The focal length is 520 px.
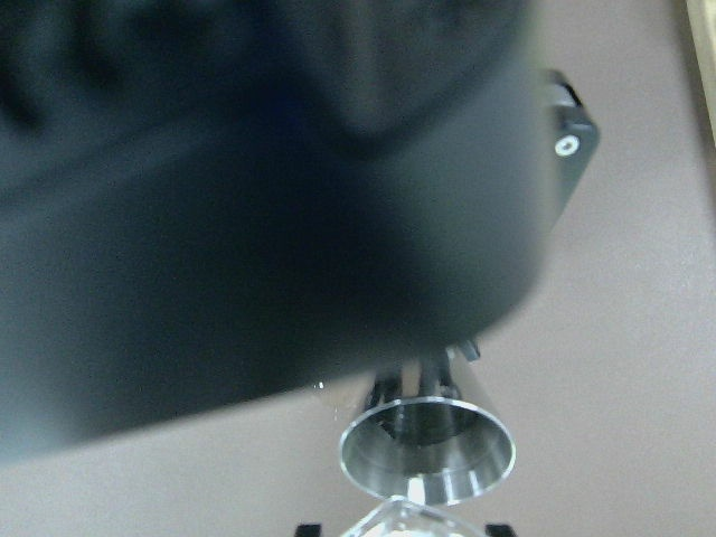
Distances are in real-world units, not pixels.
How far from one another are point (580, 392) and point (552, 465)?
55mm

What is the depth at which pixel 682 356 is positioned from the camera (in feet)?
1.054

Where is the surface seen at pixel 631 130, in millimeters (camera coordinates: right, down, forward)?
(161, -81, 306)

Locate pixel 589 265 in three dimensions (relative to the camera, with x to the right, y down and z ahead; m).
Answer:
(0.143, -0.001, 0.321)

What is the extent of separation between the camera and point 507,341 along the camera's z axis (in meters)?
0.336

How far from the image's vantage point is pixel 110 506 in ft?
1.316

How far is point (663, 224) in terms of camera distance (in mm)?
311

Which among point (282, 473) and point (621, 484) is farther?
point (282, 473)

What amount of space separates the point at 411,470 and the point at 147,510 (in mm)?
325

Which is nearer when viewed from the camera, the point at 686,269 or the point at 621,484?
the point at 686,269

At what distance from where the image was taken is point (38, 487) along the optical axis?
1.340 feet

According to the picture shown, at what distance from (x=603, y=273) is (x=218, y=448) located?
0.291 metres

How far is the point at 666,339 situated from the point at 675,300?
0.083ft

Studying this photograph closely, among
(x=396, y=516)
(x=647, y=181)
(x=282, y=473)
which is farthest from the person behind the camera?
(x=282, y=473)

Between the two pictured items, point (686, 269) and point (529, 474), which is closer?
point (686, 269)

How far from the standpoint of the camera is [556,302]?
12.90 inches

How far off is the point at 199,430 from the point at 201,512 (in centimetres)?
6.7

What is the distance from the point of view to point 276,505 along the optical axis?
1.245 ft

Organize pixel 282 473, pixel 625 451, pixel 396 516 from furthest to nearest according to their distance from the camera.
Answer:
pixel 282 473, pixel 625 451, pixel 396 516

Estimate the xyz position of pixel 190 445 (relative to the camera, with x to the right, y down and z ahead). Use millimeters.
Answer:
(-125, 132, 383)

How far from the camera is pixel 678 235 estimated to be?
311mm

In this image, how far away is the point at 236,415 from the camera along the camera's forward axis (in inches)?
14.68

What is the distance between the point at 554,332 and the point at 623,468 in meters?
0.102
